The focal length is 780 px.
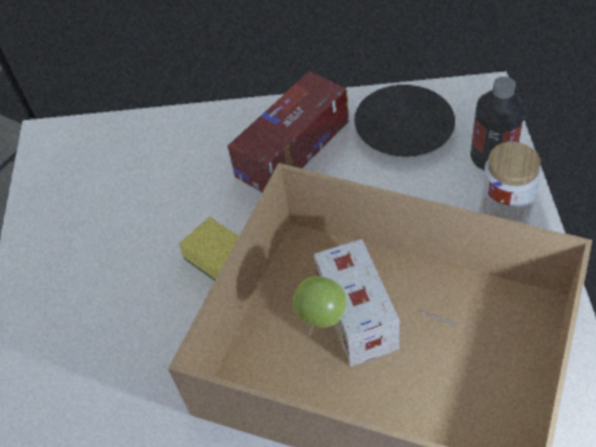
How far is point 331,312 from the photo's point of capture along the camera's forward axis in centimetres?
87.2

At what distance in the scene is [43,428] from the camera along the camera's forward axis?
0.95m

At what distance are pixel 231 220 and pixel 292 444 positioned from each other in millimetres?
343

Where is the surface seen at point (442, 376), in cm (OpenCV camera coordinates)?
(17.4, 18.5, 93.1)

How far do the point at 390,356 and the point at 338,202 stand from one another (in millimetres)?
208

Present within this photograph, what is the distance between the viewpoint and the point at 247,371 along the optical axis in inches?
37.90

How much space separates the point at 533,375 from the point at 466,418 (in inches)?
3.95

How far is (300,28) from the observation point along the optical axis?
9.154ft

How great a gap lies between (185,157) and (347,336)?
1.416 feet

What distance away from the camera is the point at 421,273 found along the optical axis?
1022mm

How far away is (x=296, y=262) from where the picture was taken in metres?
1.05

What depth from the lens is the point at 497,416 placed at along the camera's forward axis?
893 millimetres

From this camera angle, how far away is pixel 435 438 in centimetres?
88.6

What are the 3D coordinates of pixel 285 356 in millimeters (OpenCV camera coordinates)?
(-14, 163, 969)

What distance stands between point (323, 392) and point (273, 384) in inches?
2.38

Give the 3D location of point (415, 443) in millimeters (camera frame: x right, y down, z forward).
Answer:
(116, 217, 766)

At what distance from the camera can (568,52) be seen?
260.9 cm

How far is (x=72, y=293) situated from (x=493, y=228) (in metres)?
0.55
